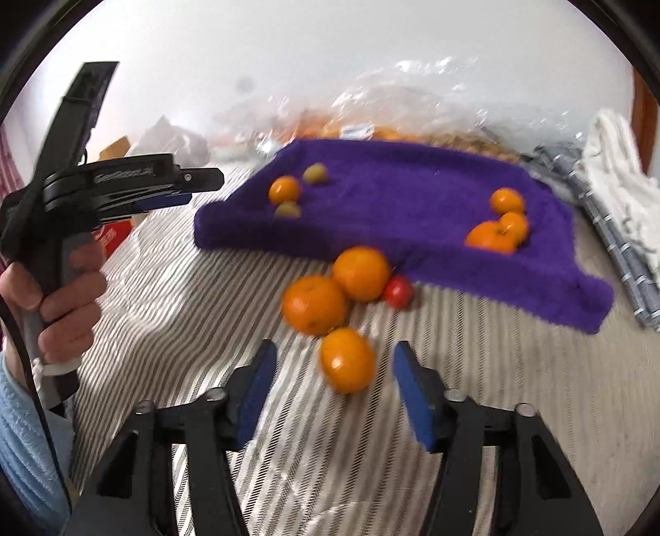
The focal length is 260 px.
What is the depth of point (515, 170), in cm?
24.4
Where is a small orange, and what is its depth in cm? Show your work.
Location: (347, 356)
Edge pixels: (323, 370), (372, 350)
Size in pixels = √((372 - 323)² + (370 - 350)²) = 53 px
True size ≈ 2.8 cm
Depth = focal length · true size / size in pixels = 260 · 2.8 / 53 = 13.7 cm
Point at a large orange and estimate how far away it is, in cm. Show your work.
Location: (361, 270)
Edge pixels: (337, 259), (385, 285)
Size in pixels = √((385 - 337)² + (285 - 259)²) = 55 px
True size ≈ 3.7 cm
Depth = focal length · true size / size in pixels = 260 · 3.7 / 55 = 17.5 cm
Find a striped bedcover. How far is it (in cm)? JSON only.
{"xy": [328, 462], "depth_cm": 11.0}
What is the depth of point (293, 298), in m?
0.154
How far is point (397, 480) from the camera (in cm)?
9.9
